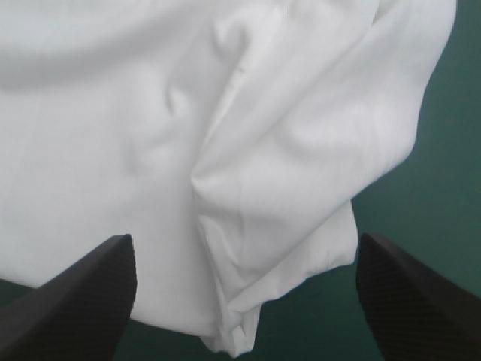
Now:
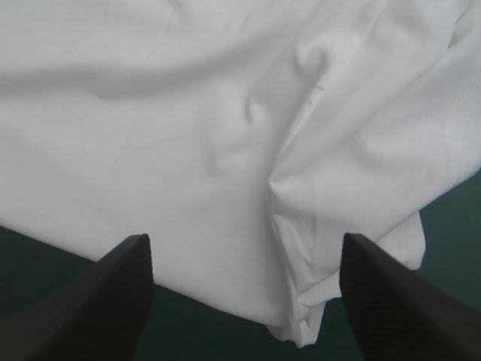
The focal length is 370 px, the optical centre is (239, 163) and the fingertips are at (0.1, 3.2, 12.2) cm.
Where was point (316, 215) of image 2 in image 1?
[241, 213]
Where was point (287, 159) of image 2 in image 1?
[210, 152]
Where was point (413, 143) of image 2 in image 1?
[341, 129]
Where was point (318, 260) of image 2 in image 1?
[246, 262]
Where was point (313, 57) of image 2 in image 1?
[233, 35]
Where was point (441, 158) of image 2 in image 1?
[369, 145]
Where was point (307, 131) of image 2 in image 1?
[230, 120]
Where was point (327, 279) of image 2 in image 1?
[257, 282]
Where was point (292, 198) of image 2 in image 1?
[217, 195]
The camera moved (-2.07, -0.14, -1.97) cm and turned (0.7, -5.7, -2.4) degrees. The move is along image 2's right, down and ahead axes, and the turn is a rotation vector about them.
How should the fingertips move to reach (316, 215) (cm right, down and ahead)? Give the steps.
In image 1: (241, 213)
Lens distortion: small
Without the rotation = (241, 213) rotated by (-0.7, 5.7, 2.4) degrees = (276, 219)
Shift in x = 276 − 316 = -40 px
Pixels from centre = 276 − 239 = 37 px
Depth = (focal length × move right − pixels from centre × move ahead) ÷ shift = (370 × (-2.07) − 37 × (-1.97)) ÷ (-40) = (-765.9 − (-72.89)) ÷ (-40) = -693.01 ÷ (-40) = 17.3 cm
Right of the camera = (x − centre x) × depth ÷ focal length = (316 − 239) × 17.3 ÷ 370 = 3.6 cm
Down from the camera = (y − centre y) × depth ÷ focal length = (215 − 163) × 17.3 ÷ 370 = 2.4 cm
Offset = (right, down, depth) − fingertips = (3.6, 2.4, 17.3) − (0.1, 3.2, 12.2) = (3.5, -0.8, 5.1) cm
Between the fingers? no
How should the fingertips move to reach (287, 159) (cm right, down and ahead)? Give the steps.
In image 1: (210, 152)
Lens distortion: small
Without the rotation = (210, 152) rotated by (-0.7, 5.7, 2.4) degrees = (247, 156)
Shift in x = 247 − 287 = -40 px
Pixels from centre = 247 − 239 = 8 px
Depth = (focal length × move right − pixels from centre × move ahead) ÷ shift = (370 × (-2.07) − 8 × (-1.97)) ÷ (-40) = (-765.9 − (-15.76)) ÷ (-40) = -750.14 ÷ (-40) = 18.8 cm
Right of the camera = (x − centre x) × depth ÷ focal length = (287 − 239) × 18.8 ÷ 370 = 2.4 cm
Down from the camera = (y − centre y) × depth ÷ focal length = (159 − 163) × 18.8 ÷ 370 = -0.2 cm
Offset = (right, down, depth) − fingertips = (2.4, -0.2, 18.8) − (0.1, 3.2, 12.2) = (2.3, -3.4, 6.6) cm
Between the fingers? no
